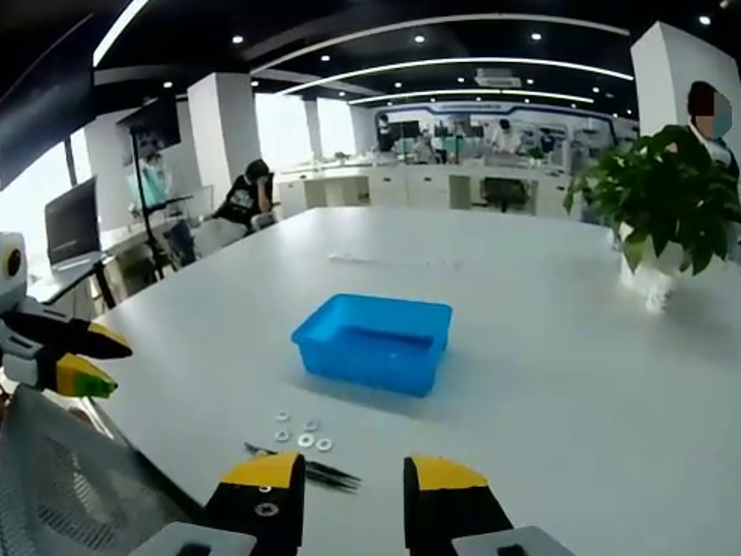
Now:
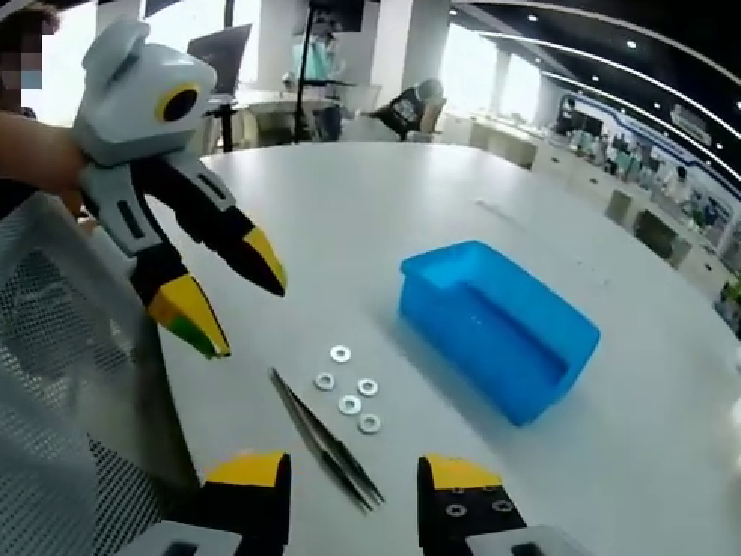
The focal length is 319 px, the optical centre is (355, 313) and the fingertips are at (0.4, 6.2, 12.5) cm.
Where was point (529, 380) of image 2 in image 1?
[412, 364]
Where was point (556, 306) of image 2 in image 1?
[412, 308]
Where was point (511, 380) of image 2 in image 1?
[400, 371]
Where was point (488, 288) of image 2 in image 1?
[360, 322]
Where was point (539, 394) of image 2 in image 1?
[424, 368]
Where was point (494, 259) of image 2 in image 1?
[356, 301]
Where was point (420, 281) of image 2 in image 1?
[310, 342]
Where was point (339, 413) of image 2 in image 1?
[302, 448]
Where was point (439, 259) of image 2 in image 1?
[316, 321]
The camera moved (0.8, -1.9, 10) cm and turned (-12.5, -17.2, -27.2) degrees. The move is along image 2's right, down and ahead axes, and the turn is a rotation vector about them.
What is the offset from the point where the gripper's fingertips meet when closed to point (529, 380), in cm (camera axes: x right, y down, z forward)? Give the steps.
Match in image 1: (412, 364)
Lens distortion: too large to triangulate
Depth ≈ 19.2 cm
Right of the camera ≈ 11.9 cm
Down from the camera ≈ 4.6 cm
From the fingertips = (right, down, depth) − fingertips = (11.9, 4.6, 19.2) − (0.4, 6.2, 12.5) = (11.5, -1.6, 6.7) cm
Is that point where the fingertips would close? no
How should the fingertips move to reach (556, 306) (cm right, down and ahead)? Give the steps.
Match in image 1: (412, 308)
Lens distortion: too large to triangulate
Depth ≈ 26.2 cm
Right of the camera ≈ 19.2 cm
Down from the camera ≈ -0.7 cm
From the fingertips = (right, down, depth) − fingertips = (19.2, -0.7, 26.2) − (0.4, 6.2, 12.5) = (18.8, -6.9, 13.7) cm
Is that point where the fingertips would close? no
